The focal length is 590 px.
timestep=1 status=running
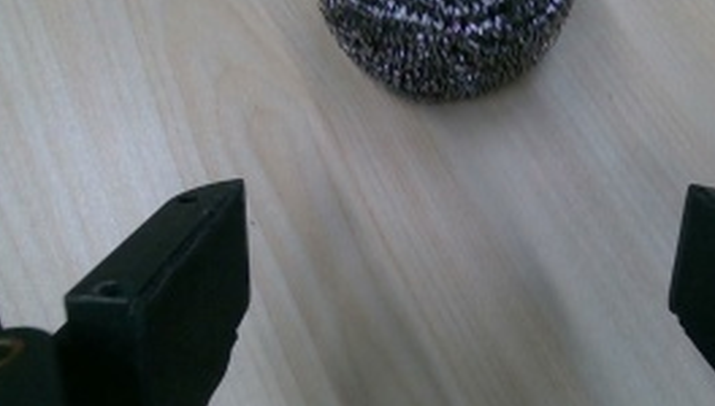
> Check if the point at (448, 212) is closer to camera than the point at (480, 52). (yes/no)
No.
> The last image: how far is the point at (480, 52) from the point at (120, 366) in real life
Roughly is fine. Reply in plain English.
~84mm
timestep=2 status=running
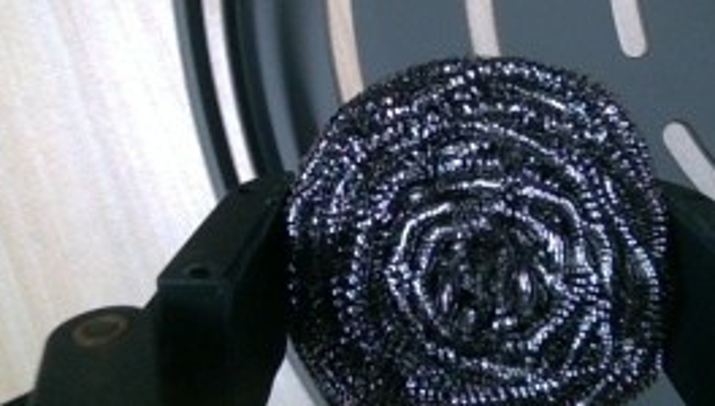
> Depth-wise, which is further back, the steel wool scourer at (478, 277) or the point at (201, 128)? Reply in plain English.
I think the point at (201, 128).
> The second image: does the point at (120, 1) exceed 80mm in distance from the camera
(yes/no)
Yes.
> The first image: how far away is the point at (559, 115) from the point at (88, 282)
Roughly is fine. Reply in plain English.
About 113mm, straight-line.
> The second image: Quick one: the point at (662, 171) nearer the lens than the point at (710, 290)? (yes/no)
No.
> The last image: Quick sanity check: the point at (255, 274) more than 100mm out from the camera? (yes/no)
No.
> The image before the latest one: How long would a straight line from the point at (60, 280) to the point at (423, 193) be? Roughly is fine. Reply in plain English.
I get 86mm.
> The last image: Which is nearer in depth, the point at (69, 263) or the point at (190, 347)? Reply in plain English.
The point at (190, 347) is nearer.
